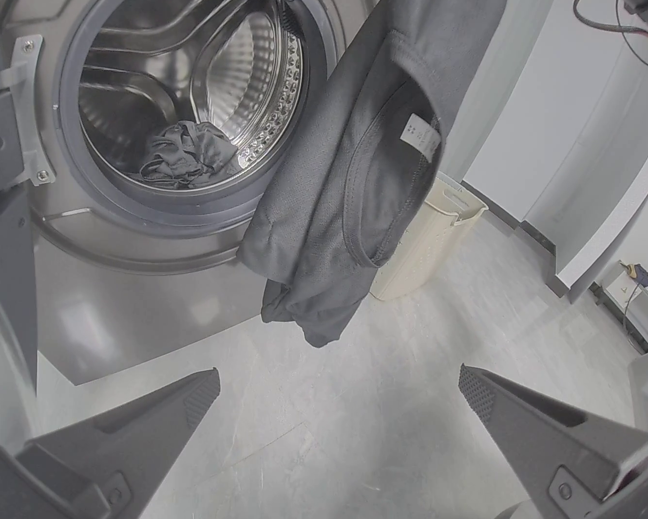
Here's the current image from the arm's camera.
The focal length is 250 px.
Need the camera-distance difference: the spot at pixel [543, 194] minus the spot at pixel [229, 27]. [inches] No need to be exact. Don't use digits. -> Fifty-five inches
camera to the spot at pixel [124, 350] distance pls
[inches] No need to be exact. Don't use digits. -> Fourteen inches
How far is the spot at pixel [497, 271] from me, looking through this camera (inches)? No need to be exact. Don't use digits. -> Forty-eight inches
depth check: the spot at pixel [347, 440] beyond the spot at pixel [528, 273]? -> Nope
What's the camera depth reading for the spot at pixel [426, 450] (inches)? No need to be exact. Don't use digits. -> Nineteen inches
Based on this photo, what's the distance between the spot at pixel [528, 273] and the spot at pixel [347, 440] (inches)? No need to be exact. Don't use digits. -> Sixty-two inches
